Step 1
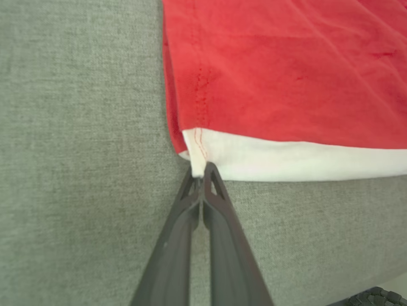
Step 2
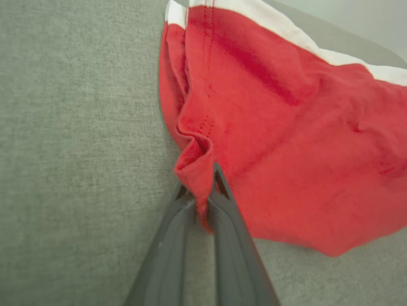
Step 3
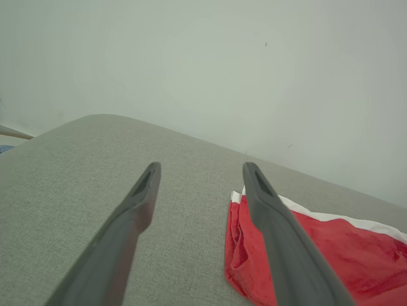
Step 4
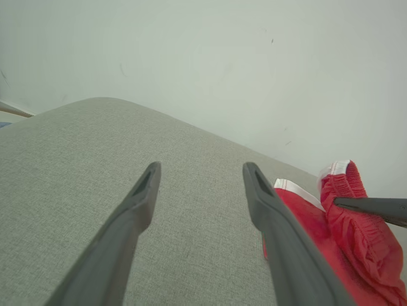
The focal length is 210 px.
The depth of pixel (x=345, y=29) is 19.2 in.
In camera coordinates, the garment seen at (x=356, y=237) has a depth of 8.7 in.
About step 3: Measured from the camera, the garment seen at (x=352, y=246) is 9.7 in away.
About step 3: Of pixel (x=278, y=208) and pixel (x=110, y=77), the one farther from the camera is pixel (x=110, y=77).
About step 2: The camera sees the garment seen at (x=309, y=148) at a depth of 4.9 in.
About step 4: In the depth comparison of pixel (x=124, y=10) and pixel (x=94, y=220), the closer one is pixel (x=94, y=220).
